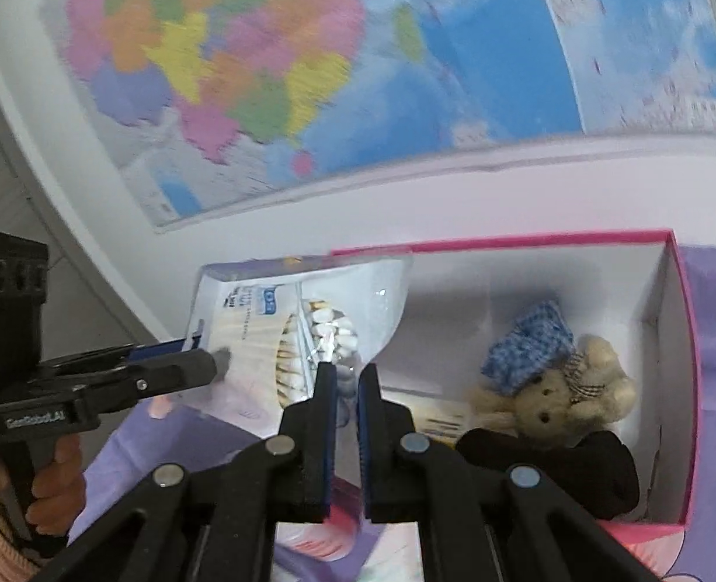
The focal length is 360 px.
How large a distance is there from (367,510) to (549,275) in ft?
0.74

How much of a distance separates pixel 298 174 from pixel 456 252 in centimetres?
20.7

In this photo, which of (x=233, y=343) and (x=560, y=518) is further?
(x=233, y=343)

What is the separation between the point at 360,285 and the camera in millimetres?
151

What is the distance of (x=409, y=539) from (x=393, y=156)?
0.29m

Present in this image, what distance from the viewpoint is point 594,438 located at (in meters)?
0.14

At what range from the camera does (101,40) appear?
0.35 meters

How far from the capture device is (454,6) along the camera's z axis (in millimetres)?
183

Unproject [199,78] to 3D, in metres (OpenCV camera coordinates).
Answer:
(-0.184, -0.248, 0.337)

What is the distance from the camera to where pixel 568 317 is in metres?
0.26

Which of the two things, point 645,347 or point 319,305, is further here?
point 645,347

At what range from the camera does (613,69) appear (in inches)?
6.23

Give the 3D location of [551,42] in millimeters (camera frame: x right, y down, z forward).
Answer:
(131, -163, 170)

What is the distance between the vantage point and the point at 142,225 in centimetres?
73.6

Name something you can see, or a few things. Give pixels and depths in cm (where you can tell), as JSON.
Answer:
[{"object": "open pink box", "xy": [675, 385]}, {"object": "teddy bear", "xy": [552, 402], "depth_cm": 19.7}]

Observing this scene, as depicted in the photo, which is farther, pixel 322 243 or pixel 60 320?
pixel 60 320

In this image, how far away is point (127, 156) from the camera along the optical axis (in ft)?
1.81

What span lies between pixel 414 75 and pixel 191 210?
1.520ft
